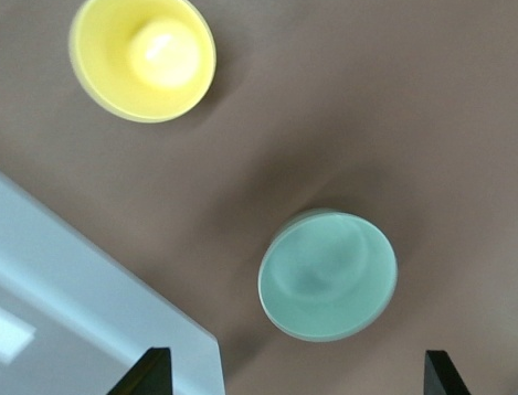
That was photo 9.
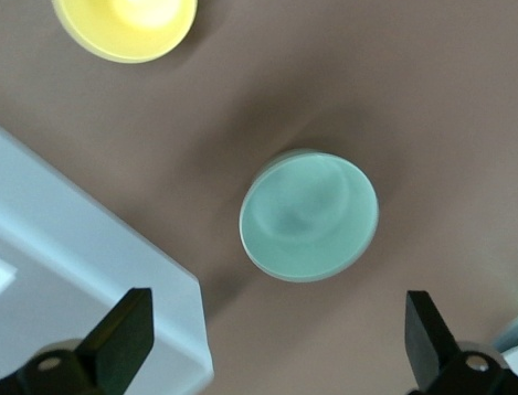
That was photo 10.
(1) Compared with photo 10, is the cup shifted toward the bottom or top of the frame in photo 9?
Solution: bottom
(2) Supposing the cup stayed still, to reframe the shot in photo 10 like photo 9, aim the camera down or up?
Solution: up
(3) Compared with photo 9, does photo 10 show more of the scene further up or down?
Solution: down
